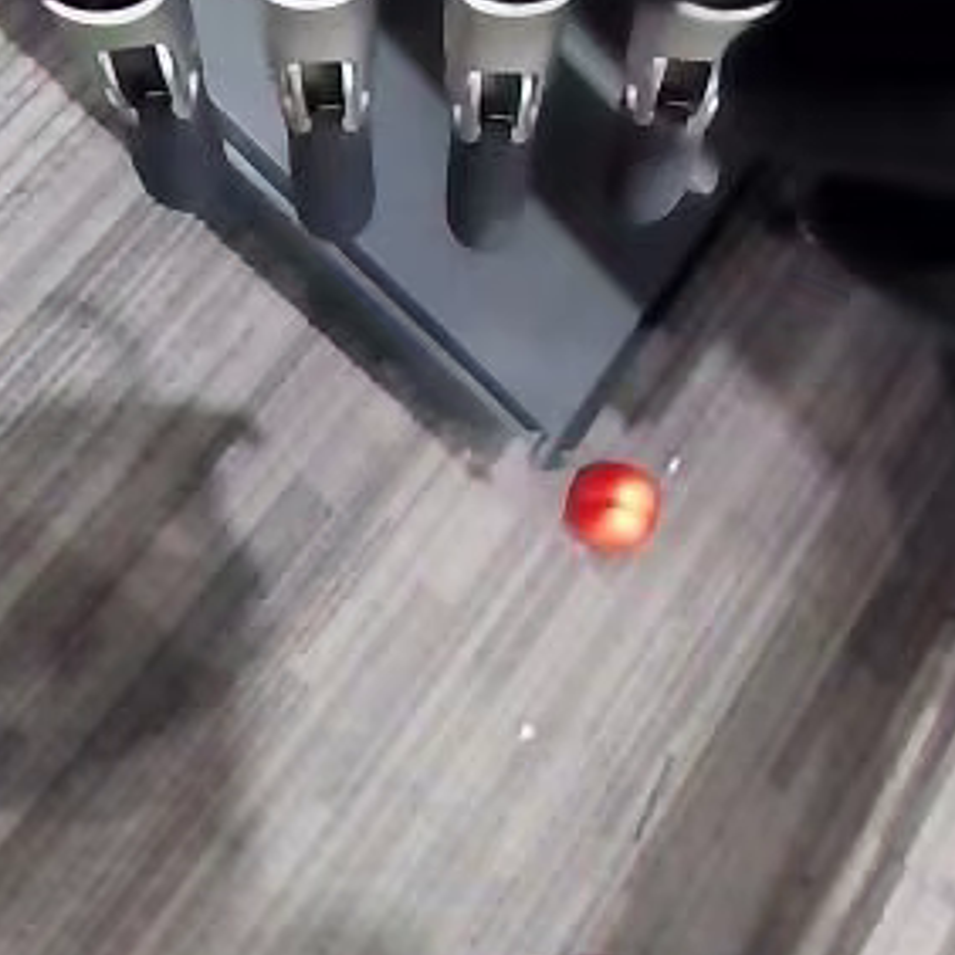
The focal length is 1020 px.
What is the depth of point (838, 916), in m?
0.849
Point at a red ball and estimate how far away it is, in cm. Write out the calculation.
Location: (607, 496)
Endpoints: (567, 507), (658, 507)
Size in the image = 658 - 567 = 91 px
Actual size ≈ 6.3 cm
Depth = focal length * actual size / size in the image = 1020 * 6.3 / 91 = 70.6 cm
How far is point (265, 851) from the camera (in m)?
0.657
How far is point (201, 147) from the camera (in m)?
0.158
